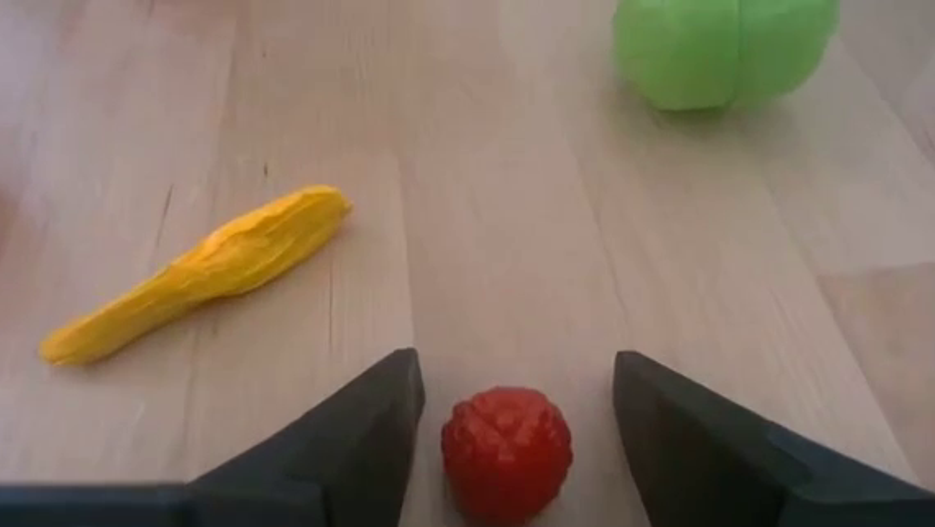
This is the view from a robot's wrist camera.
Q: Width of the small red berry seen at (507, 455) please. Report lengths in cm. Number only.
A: 2
